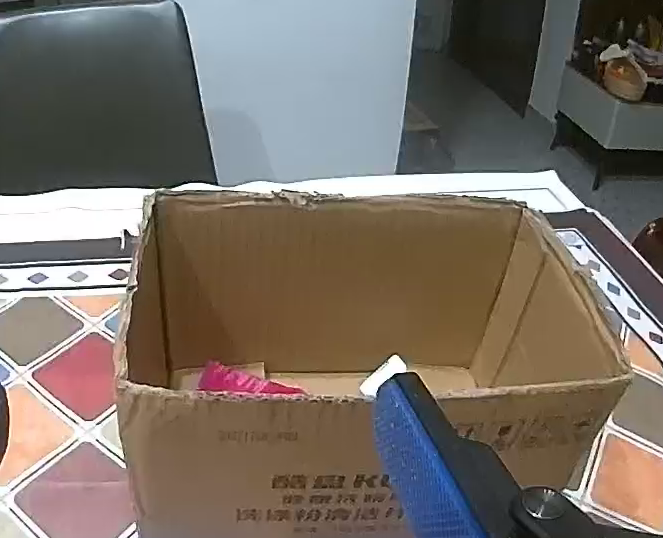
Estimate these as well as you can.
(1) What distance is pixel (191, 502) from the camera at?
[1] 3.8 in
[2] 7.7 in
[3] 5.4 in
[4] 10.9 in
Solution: 4
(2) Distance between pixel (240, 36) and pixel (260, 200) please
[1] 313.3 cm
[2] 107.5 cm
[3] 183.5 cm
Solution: 2
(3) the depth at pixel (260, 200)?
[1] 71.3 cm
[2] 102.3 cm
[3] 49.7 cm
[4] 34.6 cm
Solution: 4
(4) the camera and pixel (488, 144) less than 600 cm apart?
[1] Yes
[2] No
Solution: 1
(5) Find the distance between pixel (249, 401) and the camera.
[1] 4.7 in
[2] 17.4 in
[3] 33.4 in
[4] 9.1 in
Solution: 4
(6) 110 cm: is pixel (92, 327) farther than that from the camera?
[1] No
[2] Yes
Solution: 1
